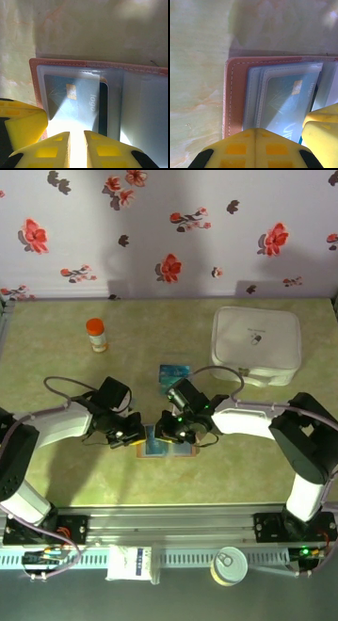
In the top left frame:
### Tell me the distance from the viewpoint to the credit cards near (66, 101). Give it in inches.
Looks like 3.9 in.

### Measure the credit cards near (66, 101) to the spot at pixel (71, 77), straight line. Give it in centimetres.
It's about 2.0 cm.

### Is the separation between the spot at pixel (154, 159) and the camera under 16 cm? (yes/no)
yes

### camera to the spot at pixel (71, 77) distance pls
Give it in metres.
Looks like 0.089 m.

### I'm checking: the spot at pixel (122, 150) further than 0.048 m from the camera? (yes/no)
yes

